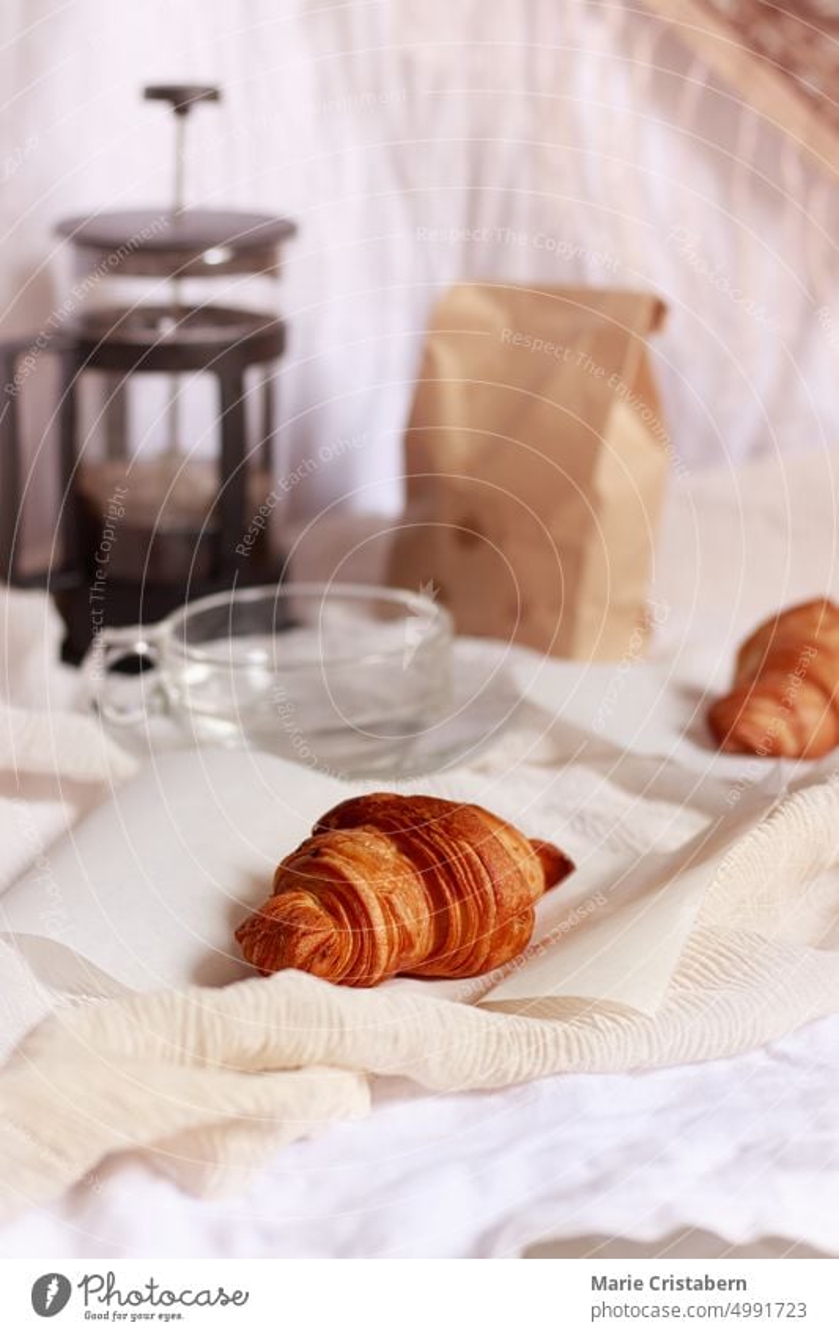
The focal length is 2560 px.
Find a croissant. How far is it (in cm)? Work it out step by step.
Position in the image: (403, 894)
Opposite edges: (243, 922), (570, 863)
Apparent size = √((570 − 243)² + (922 − 863)²) = 332 px
Actual size ≈ 11.4 cm
Distance from the camera = focal length × actual size ÷ apparent size = 2560 × 11.4 ÷ 332 = 87.9 cm
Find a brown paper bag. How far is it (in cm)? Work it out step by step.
Position in the image: (537, 466)
Opposite edges: (537, 290), (537, 649)
Apparent size = 649 − 290 = 359 px
Actual size ≈ 18.2 cm
Distance from the camera = focal length × actual size ÷ apparent size = 2560 × 18.2 ÷ 359 = 129.8 cm
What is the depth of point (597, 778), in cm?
105.0
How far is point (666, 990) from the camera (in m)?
0.869
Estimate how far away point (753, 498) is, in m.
1.429
